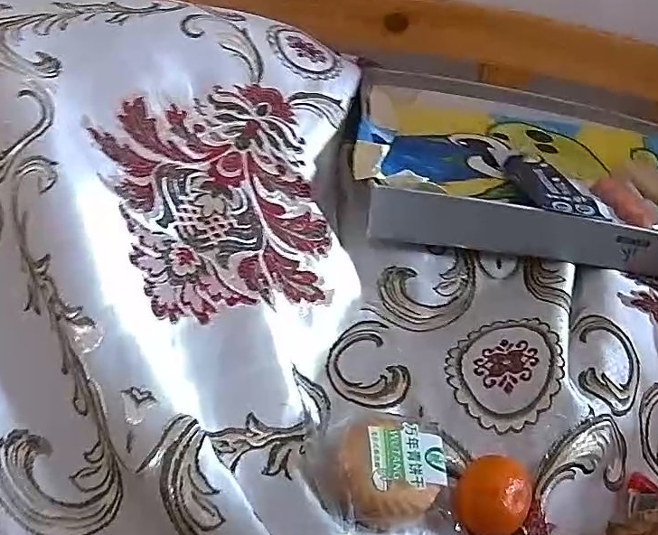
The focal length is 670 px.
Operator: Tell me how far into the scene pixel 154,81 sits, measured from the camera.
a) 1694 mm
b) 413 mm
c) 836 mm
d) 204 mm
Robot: b) 413 mm
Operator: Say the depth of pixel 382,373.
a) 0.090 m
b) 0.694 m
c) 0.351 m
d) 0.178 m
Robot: c) 0.351 m
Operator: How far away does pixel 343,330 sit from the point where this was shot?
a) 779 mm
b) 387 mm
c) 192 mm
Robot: b) 387 mm
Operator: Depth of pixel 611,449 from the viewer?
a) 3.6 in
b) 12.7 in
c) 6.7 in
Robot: b) 12.7 in
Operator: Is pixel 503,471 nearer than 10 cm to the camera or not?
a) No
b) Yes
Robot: a) No
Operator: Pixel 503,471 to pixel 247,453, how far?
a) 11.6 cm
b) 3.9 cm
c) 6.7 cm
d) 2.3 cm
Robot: a) 11.6 cm
